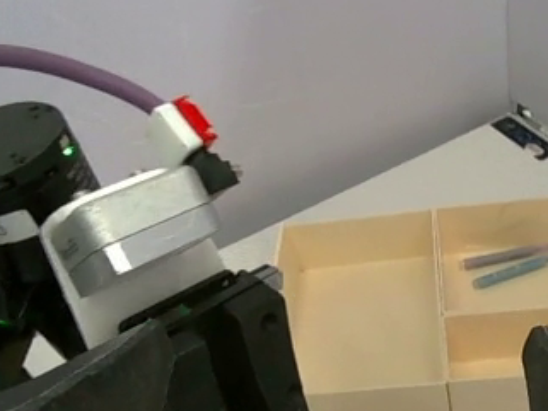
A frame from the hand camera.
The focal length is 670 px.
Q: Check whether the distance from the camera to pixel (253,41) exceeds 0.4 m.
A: Yes
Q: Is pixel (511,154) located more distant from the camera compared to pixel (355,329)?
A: Yes
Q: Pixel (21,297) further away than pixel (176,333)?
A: Yes
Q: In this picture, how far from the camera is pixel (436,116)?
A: 0.924 m
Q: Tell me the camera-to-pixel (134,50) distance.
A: 0.732 m
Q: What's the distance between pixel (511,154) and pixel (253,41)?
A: 0.355 m
